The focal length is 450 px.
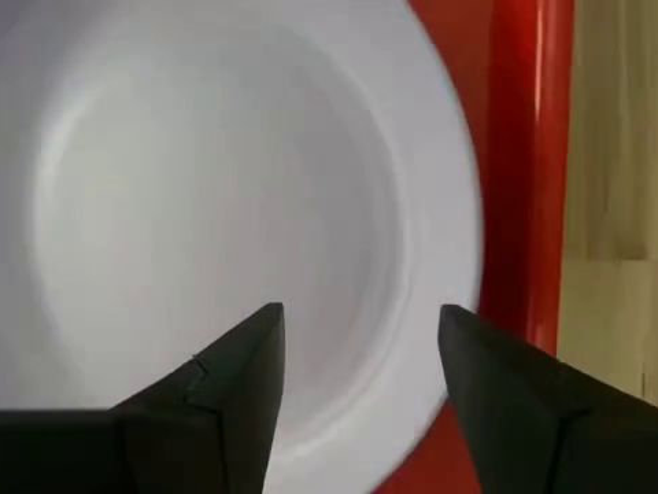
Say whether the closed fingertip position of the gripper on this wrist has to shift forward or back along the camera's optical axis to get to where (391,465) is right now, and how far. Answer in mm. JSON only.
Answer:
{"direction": "forward", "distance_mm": 33}

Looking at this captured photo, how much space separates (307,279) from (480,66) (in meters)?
0.10

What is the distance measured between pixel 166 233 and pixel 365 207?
0.09m

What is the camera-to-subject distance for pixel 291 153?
17.1cm

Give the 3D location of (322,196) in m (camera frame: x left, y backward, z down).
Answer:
(0.002, -0.170, -0.019)

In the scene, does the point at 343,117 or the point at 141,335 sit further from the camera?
the point at 141,335

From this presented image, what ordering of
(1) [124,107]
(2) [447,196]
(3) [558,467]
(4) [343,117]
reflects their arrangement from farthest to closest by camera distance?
(1) [124,107] → (4) [343,117] → (2) [447,196] → (3) [558,467]

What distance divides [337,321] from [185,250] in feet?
0.23

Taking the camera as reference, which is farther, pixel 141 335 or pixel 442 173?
pixel 141 335

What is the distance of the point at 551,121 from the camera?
0.14 meters

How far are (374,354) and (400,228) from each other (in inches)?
1.89

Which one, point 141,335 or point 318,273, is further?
point 141,335

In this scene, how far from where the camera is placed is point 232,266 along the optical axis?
0.18 metres

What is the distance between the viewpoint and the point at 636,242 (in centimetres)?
14.7

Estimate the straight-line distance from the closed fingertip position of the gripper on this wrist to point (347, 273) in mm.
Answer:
66

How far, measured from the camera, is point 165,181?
7.36 inches

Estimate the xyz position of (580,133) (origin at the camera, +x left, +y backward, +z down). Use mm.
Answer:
(-84, -148, -38)

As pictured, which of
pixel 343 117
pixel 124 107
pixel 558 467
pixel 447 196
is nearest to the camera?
pixel 558 467

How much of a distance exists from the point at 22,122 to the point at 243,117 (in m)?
0.11

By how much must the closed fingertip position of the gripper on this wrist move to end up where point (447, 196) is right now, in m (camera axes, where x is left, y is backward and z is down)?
(-0.027, -0.031, -0.036)

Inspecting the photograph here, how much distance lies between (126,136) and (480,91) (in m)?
0.14

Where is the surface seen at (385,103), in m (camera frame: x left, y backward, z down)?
(-0.019, -0.153, -0.049)

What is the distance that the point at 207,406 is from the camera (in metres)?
0.06

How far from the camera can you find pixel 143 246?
0.19 metres

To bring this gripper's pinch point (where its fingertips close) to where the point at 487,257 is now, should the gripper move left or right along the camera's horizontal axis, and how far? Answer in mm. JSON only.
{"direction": "right", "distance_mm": 45}

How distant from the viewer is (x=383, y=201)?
0.16 m

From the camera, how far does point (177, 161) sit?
0.18 m
